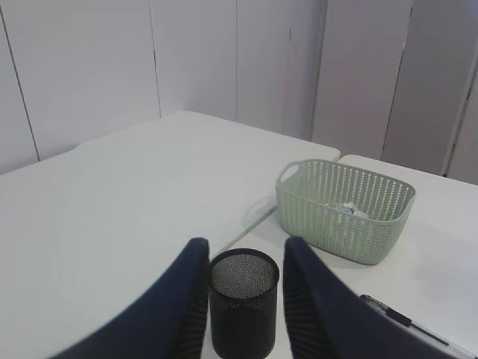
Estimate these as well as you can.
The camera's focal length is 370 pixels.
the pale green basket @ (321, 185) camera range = 72.3 centimeters
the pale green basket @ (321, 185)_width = 20.4 centimeters
